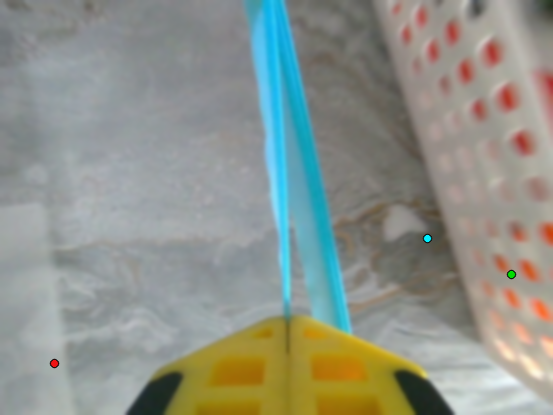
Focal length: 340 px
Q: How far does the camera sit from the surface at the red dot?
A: 16.0 centimeters.
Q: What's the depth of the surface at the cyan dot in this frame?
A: 17.1 centimeters.
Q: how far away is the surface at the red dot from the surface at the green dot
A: 20.4 centimeters.
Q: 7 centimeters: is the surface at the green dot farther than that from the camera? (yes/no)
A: Yes.
